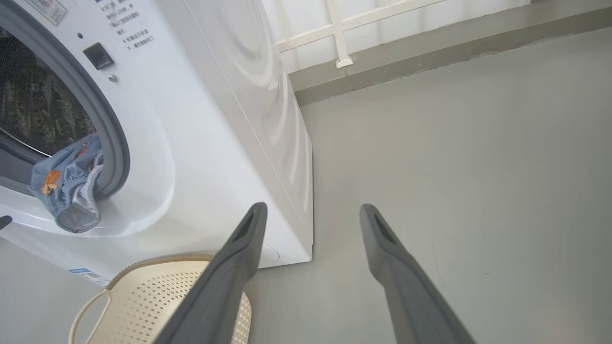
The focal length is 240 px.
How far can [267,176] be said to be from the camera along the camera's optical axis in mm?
333

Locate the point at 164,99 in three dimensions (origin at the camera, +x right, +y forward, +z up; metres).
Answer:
(-0.146, 0.238, 0.073)

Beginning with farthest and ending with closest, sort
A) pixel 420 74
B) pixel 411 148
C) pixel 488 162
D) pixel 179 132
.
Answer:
pixel 420 74 > pixel 411 148 > pixel 488 162 > pixel 179 132

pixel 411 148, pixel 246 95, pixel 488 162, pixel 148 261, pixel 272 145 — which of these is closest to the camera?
pixel 246 95

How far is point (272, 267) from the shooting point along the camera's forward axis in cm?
49.3

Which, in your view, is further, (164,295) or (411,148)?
(411,148)

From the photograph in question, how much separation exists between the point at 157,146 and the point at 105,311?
14.70 inches

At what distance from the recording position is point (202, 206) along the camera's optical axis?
346 mm

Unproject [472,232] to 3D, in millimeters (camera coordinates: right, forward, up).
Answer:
(299, 412, -112)

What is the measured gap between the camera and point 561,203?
39.3 centimetres

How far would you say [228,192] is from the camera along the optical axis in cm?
32.5

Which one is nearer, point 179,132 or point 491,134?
point 179,132

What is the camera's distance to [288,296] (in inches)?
17.23

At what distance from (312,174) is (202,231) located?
1.077 feet

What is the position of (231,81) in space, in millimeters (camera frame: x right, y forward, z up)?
(-91, 285, 108)

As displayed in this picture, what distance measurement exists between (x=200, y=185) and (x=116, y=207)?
0.190m

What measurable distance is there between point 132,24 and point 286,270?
45.1cm

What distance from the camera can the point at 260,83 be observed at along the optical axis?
38.5 cm

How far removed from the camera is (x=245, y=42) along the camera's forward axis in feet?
1.178

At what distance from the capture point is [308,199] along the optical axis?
0.530m

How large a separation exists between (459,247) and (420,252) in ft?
0.211

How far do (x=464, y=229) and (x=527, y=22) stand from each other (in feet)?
2.946

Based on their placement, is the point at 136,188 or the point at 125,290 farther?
the point at 125,290
